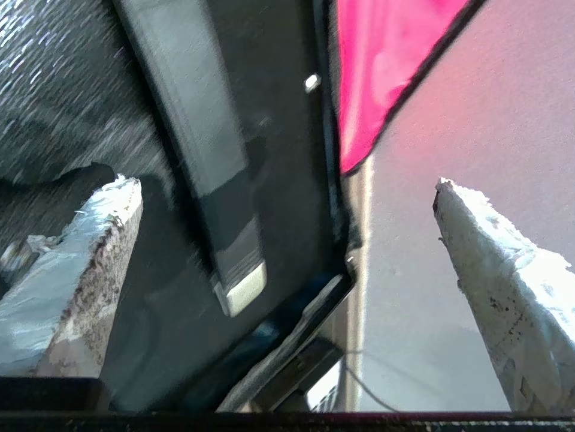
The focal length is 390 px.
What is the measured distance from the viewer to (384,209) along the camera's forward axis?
0.444m

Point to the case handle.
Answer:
(202, 144)

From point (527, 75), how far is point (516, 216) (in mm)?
117

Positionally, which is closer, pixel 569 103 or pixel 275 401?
pixel 569 103

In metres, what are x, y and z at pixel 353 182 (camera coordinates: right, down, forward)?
(0.074, -0.037, 0.445)

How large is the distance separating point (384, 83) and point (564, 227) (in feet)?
0.596

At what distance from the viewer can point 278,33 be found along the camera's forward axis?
177 mm

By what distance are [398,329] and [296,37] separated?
0.441 metres

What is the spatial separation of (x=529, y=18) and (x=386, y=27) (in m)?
0.092

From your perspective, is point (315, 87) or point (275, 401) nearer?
point (315, 87)

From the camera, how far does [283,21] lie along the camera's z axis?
6.94 inches

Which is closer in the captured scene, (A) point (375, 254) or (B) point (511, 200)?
(B) point (511, 200)

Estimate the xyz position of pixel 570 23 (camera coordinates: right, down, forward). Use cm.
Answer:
(17.9, -12.2, 25.7)

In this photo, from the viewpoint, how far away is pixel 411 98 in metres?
0.356

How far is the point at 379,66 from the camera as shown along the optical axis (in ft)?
1.030

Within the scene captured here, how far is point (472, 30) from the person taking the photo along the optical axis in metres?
0.295

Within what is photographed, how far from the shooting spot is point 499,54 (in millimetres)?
292

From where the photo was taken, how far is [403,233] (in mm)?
440
